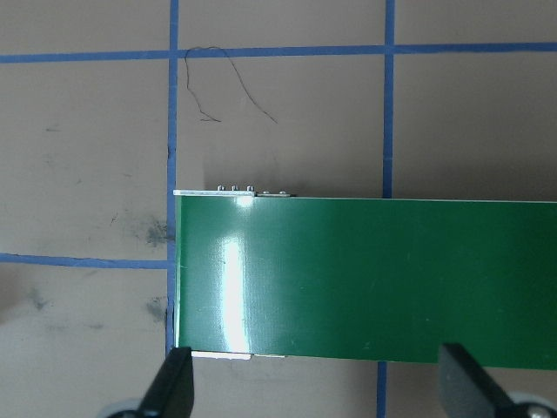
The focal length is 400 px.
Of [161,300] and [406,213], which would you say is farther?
[161,300]

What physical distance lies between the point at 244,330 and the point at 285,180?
6.57 inches

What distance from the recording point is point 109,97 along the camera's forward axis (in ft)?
1.55

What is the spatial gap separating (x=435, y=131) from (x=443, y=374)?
0.34 meters

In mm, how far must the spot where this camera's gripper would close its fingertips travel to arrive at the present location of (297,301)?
221

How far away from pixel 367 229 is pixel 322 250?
46 mm

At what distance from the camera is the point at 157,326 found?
46.9 cm

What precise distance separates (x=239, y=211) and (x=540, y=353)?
0.30 m

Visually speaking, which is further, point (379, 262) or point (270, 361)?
point (270, 361)

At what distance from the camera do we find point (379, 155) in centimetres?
44.0

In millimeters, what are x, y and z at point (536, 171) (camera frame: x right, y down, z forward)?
(269, -38, 424)

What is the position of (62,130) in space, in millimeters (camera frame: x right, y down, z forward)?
(-262, -93, 478)

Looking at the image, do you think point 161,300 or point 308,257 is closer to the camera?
point 308,257

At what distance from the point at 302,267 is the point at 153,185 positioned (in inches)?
8.16

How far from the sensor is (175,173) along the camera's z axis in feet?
1.52

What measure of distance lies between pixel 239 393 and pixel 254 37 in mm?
403

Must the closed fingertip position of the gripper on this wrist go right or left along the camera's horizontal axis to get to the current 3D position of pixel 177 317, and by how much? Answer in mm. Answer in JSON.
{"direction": "left", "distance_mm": 113}

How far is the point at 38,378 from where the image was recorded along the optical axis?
48.6 cm

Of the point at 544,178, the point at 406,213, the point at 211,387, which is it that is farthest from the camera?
the point at 211,387

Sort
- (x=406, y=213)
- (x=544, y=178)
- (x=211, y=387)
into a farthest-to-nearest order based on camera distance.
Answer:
(x=211, y=387) → (x=544, y=178) → (x=406, y=213)

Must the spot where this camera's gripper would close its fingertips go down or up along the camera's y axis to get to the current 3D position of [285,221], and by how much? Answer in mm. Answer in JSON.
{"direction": "up", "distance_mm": 46}

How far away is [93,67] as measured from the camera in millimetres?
473

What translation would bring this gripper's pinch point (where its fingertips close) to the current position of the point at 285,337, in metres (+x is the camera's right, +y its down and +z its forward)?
(-0.008, 0.064, 0.220)

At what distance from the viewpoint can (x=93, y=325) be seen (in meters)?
0.48

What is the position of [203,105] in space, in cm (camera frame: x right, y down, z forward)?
(-9.0, -11.7, 46.0)

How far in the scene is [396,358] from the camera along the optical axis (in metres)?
0.37

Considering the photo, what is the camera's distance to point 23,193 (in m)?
0.48
